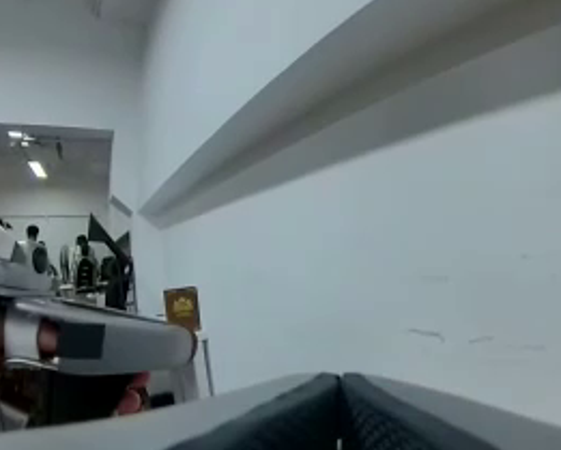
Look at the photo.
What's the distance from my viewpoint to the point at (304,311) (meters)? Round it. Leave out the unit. 0.85
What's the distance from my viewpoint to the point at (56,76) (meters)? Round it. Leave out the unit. 2.44
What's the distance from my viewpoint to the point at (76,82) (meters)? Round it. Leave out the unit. 2.49
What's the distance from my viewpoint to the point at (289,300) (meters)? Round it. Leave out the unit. 0.92
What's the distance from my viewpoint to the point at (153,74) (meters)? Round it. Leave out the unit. 2.07
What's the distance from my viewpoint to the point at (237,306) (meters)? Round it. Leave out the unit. 1.25
